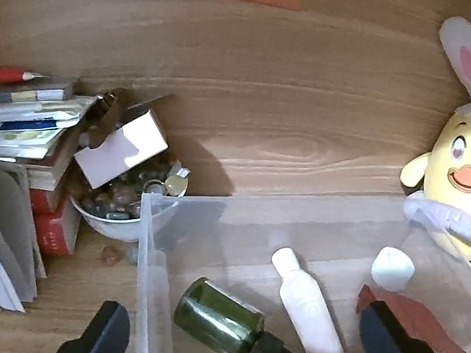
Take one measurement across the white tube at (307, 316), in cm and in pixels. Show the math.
Physical size ~ 3.2 cm
Opposite edges: (292, 324), (328, 307)
Size in the image = sqrt((328 - 292)**2 + (324 - 307)**2) = 40 px
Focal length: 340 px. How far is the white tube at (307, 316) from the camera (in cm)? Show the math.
Distance = focal length * physical size / size in the image = 340 * 3.2 / 40 = 27.2 cm
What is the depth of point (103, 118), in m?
0.23
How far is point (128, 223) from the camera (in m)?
0.26
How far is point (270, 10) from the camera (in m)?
0.27
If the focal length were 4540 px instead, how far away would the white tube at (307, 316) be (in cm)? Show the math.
Distance = focal length * physical size / size in the image = 4540 * 3.2 / 40 = 363.2 cm
